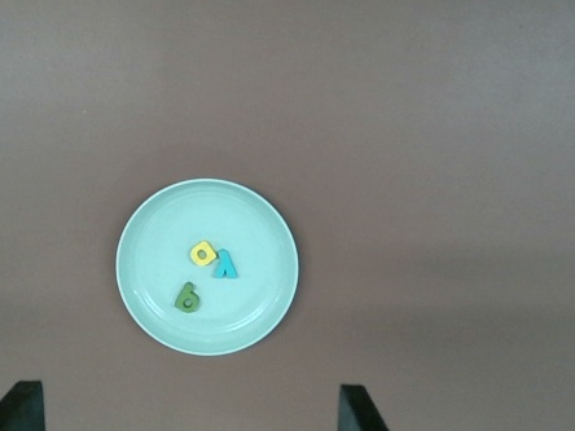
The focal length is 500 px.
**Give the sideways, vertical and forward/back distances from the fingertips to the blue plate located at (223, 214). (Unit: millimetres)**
right: 9mm / up: 13mm / forward: 393mm

